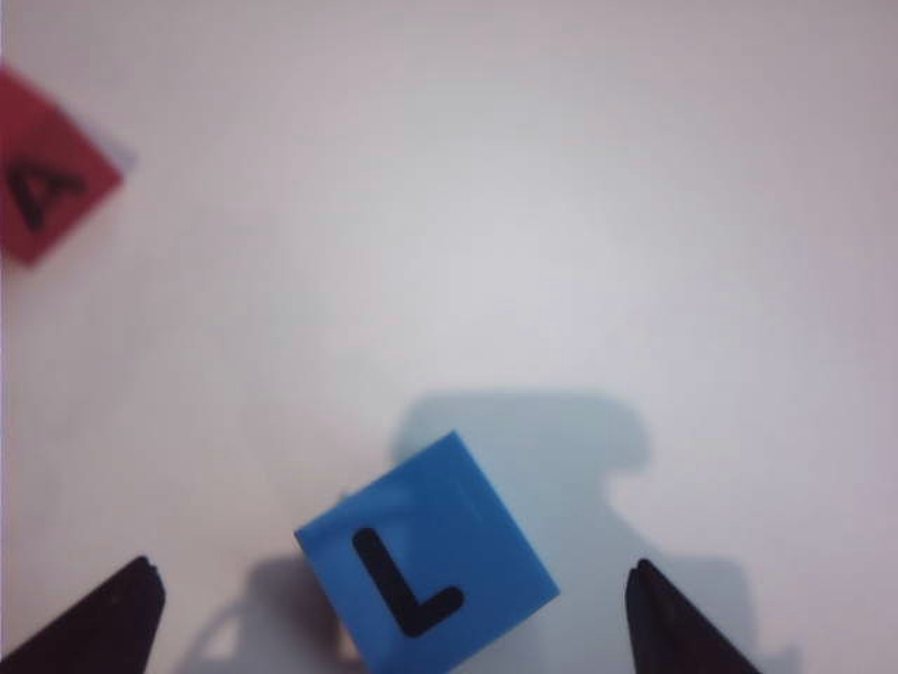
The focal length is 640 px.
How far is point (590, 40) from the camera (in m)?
0.288
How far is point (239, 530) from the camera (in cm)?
21.6
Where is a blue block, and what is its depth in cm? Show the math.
Location: (428, 569)
Edge pixels: (342, 620), (507, 513)
Apparent size = √((507 − 342)² + (620 − 513)²) = 197 px
Physical size ≈ 4.9 cm
Distance = focal length × physical size / apparent size = 640 × 4.9 / 197 = 15.9 cm
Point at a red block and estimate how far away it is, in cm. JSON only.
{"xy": [58, 176], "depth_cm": 22.8}
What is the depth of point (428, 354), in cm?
23.8
